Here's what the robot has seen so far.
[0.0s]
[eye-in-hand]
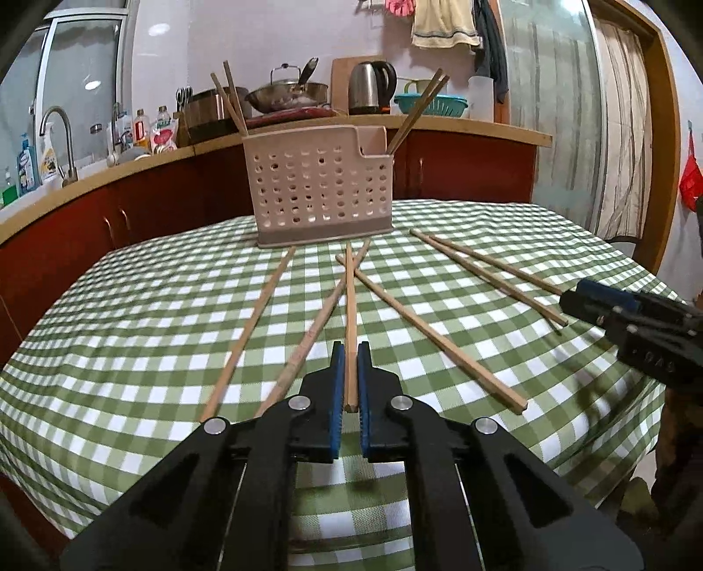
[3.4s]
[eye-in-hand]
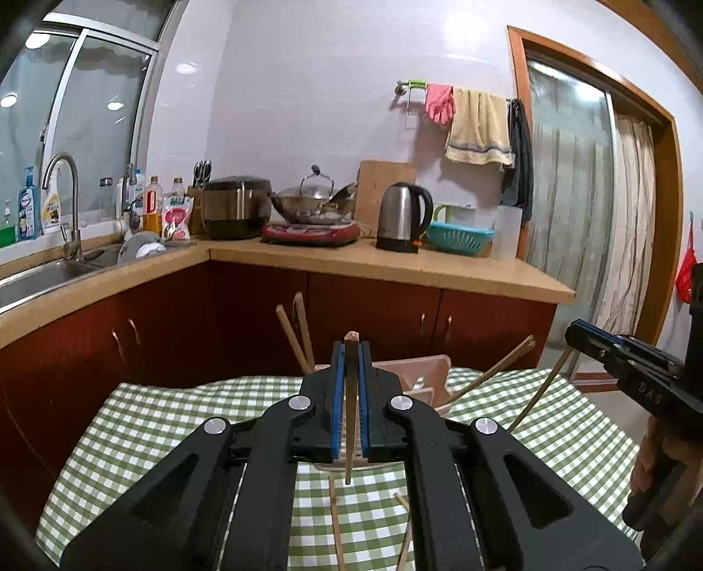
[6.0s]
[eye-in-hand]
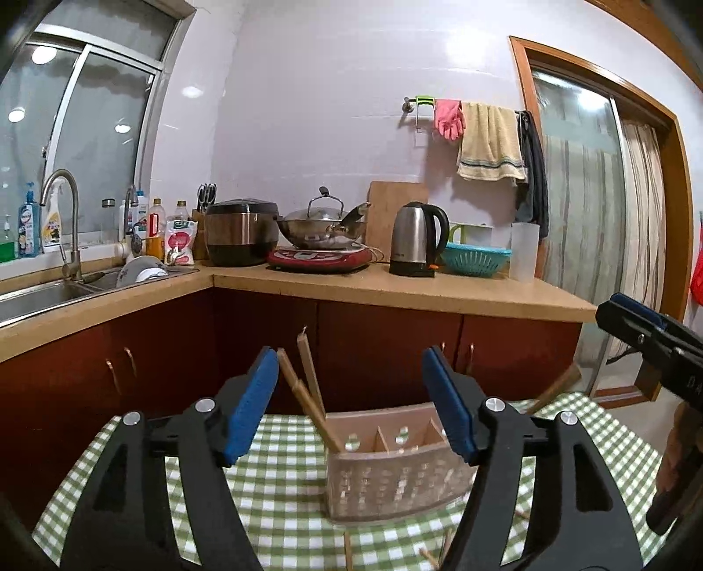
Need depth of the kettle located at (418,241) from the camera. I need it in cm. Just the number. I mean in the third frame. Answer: 80.6
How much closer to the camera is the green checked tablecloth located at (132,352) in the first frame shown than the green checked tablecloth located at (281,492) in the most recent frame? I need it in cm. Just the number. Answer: 10.1
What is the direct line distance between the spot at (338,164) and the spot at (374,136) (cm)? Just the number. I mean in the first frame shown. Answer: 9.0
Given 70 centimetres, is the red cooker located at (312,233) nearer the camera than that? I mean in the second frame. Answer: No
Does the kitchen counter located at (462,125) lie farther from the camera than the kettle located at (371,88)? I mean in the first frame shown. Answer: No
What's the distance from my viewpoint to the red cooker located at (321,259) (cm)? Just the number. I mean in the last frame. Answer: 79.9
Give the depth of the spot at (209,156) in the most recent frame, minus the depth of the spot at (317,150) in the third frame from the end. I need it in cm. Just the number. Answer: 102.0
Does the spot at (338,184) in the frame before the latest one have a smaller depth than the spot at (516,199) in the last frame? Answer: No
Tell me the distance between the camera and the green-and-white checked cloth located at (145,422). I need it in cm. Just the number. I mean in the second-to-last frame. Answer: 31.2
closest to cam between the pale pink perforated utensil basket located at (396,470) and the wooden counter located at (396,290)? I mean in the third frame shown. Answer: pale pink perforated utensil basket
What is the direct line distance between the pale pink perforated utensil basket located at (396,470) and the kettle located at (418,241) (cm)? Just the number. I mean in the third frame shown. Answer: 69.1
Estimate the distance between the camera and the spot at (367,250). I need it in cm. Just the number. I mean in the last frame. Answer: 100.6
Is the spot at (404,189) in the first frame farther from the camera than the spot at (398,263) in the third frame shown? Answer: No
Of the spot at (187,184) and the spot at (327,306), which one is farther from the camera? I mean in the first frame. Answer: spot at (187,184)
